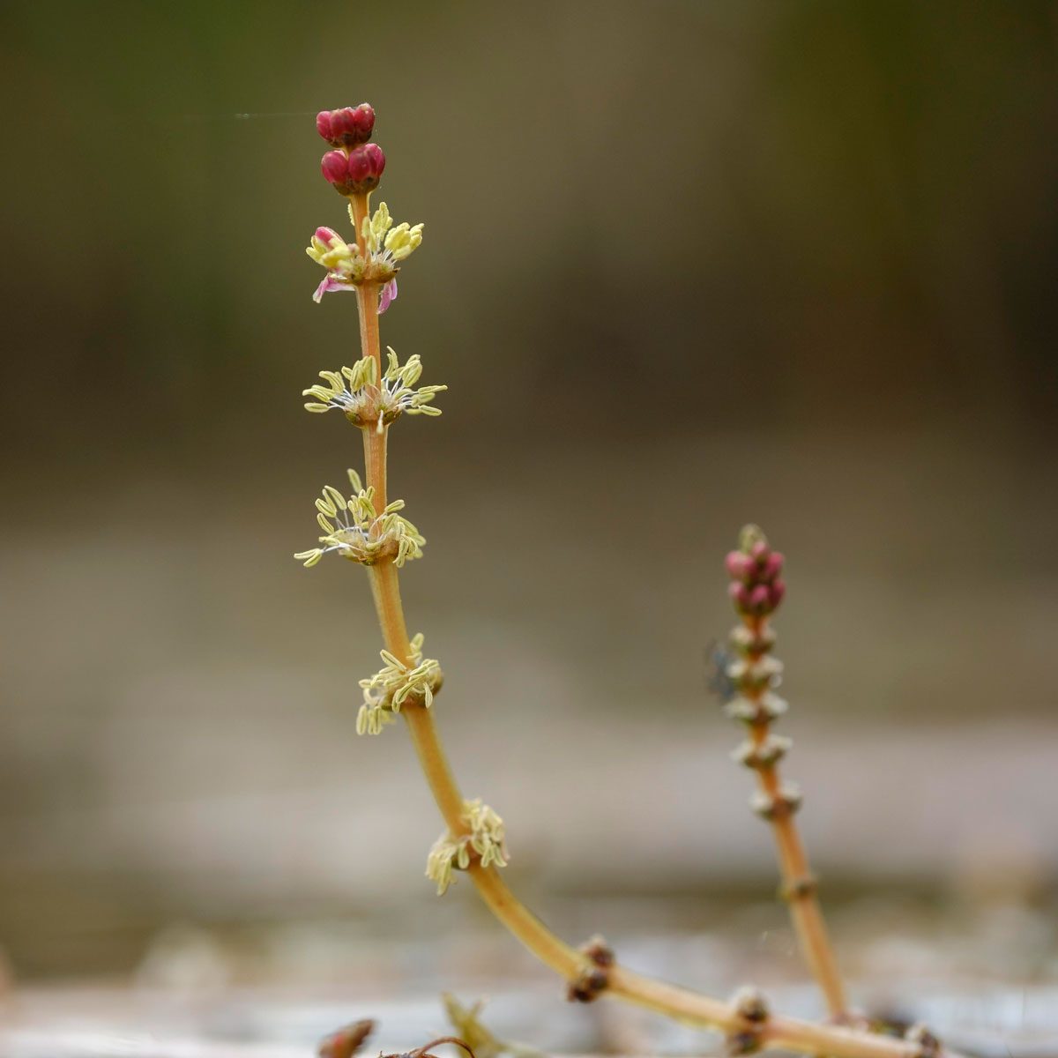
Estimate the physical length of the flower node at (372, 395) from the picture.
0.010 m
